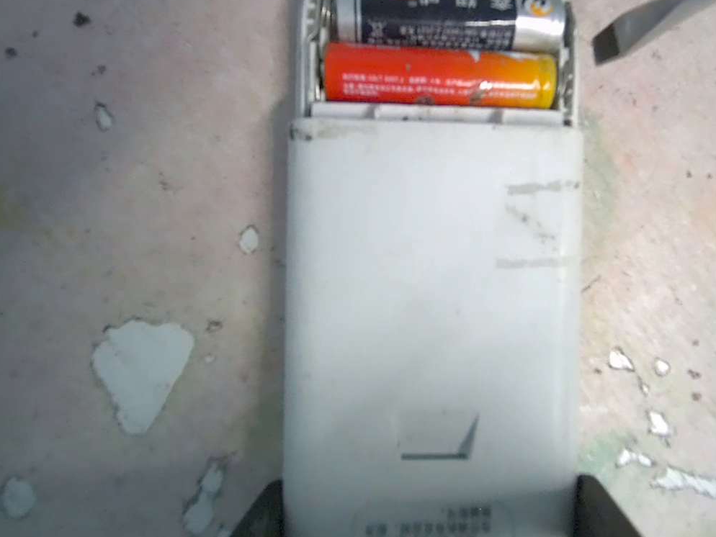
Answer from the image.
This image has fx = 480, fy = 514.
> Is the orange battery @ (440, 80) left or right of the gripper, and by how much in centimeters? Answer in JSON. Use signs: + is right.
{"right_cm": 0.3}
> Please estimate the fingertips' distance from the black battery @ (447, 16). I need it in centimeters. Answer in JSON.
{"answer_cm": 8.7}
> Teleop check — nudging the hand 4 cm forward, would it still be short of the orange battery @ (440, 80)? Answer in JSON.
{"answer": false}
